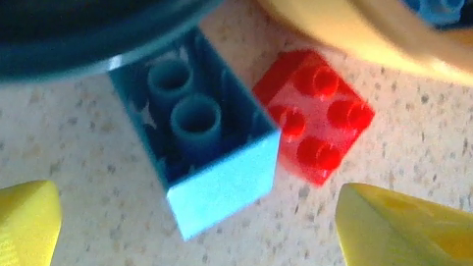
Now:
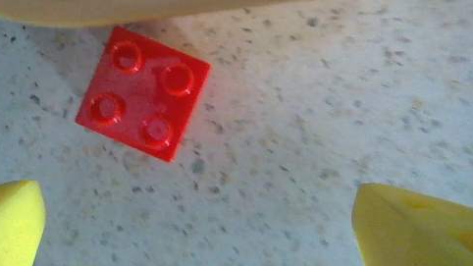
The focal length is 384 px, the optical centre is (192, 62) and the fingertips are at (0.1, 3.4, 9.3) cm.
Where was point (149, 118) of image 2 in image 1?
[320, 142]
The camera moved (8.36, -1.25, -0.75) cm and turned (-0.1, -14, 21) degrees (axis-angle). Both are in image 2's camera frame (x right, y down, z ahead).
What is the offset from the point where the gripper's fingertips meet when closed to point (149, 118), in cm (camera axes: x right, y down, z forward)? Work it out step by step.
In image 1: (320, 142)
Lens distortion: small
Without the rotation = (320, 142) rotated by (0.1, 14, -21) degrees = (458, 75)
Parallax in x = 458 - 149 = 309 px
Pixels from centre = 458 - 192 = 266 px
Depth = (focal length × move right - pixels from centre × move ahead) / parallax = (384 × 8.36 - 266 × (-0.75)) / 309 = (3210.24 - (-199.5)) / 309 = 3409.74 / 309 = 11.0 cm
Right of the camera = (x - centre x) × depth / focal length = (149 - 192) × 11.0 / 384 = -1.2 cm
Down from the camera = (y - centre y) × depth / focal length = (118 - 62) × 11.0 / 384 = 1.6 cm
Offset = (right, down, depth) - fingertips = (-1.2, 1.6, 11.0) - (0.1, 3.4, 9.3) = (-1.3, -1.8, 1.7) cm
Would closing now pinch that exact spot? no
